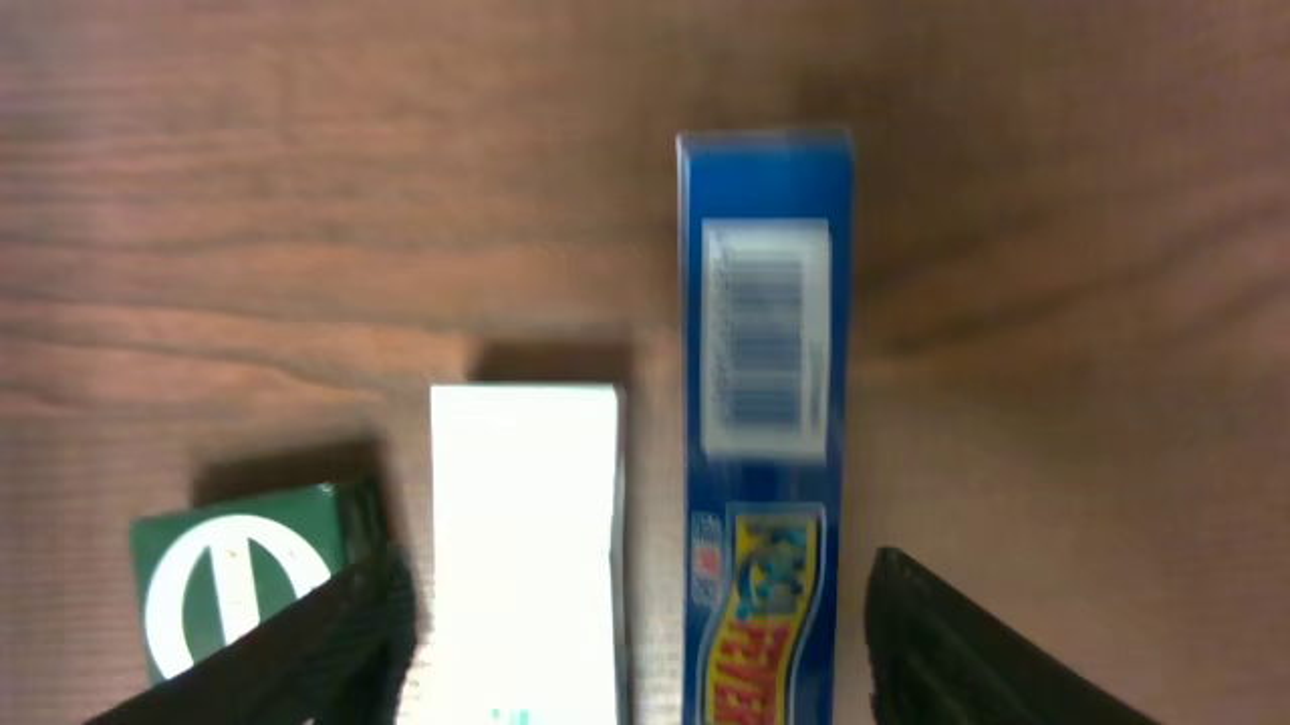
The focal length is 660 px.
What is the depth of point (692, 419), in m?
0.098
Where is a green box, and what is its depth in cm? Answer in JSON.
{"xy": [254, 585], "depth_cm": 18.0}
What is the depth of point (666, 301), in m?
0.202
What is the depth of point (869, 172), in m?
0.199
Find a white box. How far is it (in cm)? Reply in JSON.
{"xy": [529, 544], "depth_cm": 17.5}
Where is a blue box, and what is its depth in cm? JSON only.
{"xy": [766, 403], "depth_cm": 9.7}
